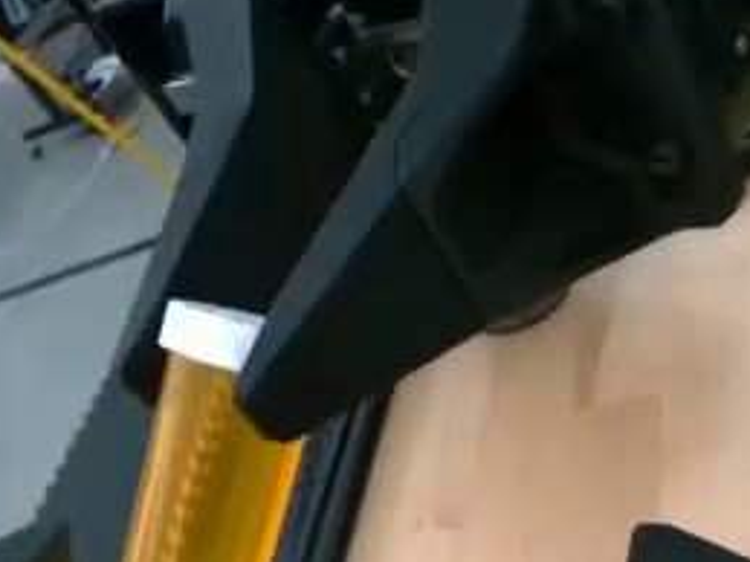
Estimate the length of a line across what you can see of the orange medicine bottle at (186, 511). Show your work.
Physical size ≈ 2.2 cm
Endpoints: (136, 502), (279, 528)
Apparent size = √((279 − 136)² + (528 − 502)²) = 145 px
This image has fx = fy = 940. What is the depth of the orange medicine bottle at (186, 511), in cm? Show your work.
Distance = focal length × physical size ÷ apparent size = 940 × 2.2 ÷ 145 = 14.3 cm
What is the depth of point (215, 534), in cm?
13.7
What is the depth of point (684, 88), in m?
0.124
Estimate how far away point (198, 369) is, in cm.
13.1
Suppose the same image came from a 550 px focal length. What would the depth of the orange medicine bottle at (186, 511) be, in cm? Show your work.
Distance = focal length × physical size ÷ apparent size = 550 × 2.2 ÷ 145 = 8.3 cm
